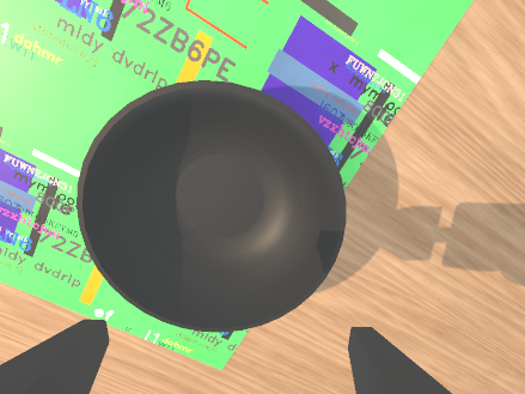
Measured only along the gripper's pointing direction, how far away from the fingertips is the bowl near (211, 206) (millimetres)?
135
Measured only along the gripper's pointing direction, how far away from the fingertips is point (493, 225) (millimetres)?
148
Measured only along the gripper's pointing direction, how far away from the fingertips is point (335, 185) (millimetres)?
93
